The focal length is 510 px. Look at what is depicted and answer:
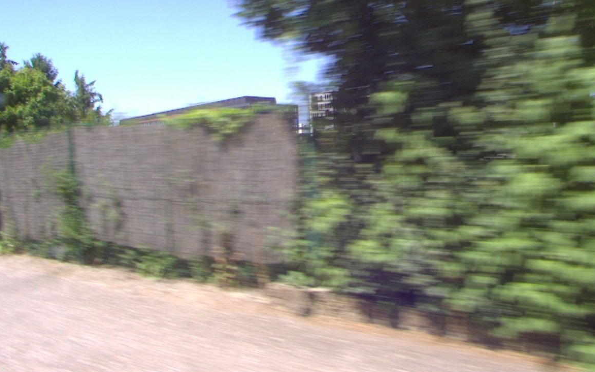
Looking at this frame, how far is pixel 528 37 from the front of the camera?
3.32 m

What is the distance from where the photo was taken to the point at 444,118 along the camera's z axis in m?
3.54

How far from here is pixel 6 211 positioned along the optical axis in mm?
7857

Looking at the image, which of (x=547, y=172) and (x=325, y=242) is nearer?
(x=547, y=172)

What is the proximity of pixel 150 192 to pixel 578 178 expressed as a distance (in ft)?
14.6

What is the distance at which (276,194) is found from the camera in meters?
4.86

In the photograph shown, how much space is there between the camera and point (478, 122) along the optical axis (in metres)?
3.36

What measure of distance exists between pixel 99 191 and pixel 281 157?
292 cm

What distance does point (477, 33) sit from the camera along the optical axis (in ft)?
10.9

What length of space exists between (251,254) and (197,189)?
3.19 ft

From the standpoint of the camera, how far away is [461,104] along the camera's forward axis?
349cm

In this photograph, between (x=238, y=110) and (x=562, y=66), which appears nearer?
(x=562, y=66)

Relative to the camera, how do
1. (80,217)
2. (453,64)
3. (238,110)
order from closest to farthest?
(453,64) → (238,110) → (80,217)

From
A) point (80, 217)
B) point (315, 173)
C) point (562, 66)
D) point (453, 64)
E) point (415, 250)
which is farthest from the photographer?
point (80, 217)

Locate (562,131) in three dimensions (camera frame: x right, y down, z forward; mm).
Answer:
(1655, -327, 3103)

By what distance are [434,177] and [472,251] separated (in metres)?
0.57

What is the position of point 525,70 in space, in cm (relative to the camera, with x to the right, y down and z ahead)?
(151, -74, 330)

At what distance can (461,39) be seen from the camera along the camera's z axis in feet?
11.2

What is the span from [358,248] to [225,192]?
1.77 meters

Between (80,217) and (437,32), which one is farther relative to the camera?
(80,217)

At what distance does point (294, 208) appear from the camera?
4.70 m

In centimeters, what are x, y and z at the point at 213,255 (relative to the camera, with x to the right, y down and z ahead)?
(-88, 70, 534)

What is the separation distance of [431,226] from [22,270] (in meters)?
5.81
